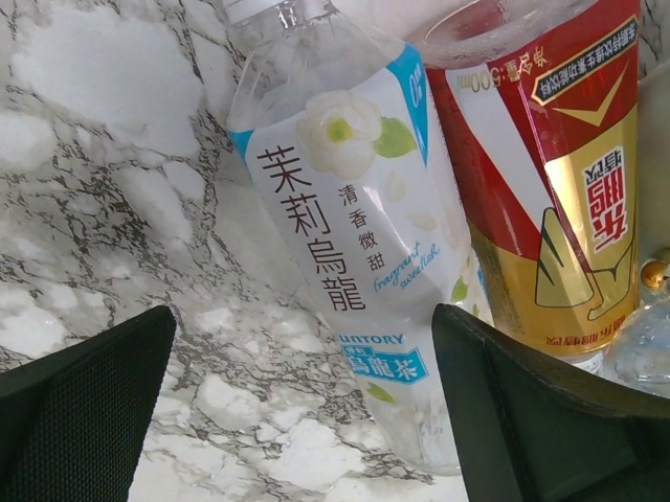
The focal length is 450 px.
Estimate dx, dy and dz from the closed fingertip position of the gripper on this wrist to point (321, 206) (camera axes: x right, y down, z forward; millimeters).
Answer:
(7, -33, -20)

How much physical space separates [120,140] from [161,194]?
0.02 meters

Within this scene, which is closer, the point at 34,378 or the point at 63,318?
the point at 34,378

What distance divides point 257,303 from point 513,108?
0.12 metres

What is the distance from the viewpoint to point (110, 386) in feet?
0.34

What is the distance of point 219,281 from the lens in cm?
18.6

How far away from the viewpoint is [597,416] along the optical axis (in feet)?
0.21

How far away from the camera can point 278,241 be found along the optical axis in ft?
0.62

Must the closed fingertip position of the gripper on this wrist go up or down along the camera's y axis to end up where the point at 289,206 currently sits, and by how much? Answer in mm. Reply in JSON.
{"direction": "up", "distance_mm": 33}

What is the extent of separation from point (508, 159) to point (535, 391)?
8.2cm

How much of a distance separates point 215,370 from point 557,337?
0.489ft

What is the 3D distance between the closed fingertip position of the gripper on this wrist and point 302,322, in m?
0.06

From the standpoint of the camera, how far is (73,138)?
14.7cm

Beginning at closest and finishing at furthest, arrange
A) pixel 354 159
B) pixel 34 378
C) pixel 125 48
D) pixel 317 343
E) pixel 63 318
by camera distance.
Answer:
pixel 34 378 < pixel 354 159 < pixel 125 48 < pixel 63 318 < pixel 317 343

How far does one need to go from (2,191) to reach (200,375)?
0.11 m

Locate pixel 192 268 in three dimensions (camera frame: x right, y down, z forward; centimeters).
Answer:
(-5.7, 0.7, 17.9)

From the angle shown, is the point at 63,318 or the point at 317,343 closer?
the point at 63,318

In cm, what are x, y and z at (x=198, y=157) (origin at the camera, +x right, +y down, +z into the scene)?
(-5.0, -3.4, 16.4)

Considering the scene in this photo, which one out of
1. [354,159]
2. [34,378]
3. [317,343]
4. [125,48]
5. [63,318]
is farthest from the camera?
[317,343]

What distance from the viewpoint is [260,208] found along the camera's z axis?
7.09 inches

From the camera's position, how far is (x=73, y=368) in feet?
0.29

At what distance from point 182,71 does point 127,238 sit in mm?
63

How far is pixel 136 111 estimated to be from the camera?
15.0cm

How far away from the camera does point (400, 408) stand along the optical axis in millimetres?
176

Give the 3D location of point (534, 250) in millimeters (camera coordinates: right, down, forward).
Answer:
(71, 0, 164)

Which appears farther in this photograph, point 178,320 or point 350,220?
point 178,320

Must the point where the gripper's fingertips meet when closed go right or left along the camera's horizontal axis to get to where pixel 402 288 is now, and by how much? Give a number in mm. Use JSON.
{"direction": "right", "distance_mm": 32}
